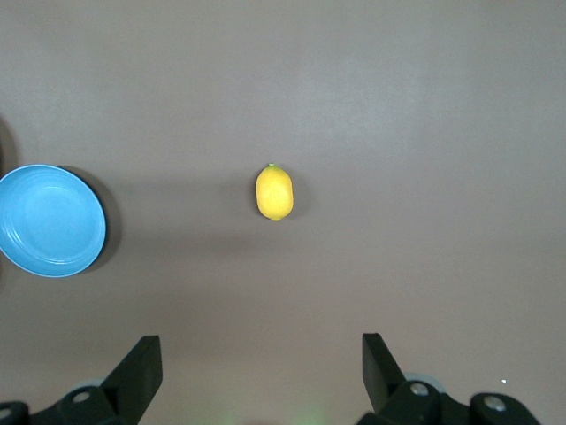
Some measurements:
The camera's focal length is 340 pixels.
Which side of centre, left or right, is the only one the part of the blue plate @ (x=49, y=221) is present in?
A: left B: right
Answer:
A
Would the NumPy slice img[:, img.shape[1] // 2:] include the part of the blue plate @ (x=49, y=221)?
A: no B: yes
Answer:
A
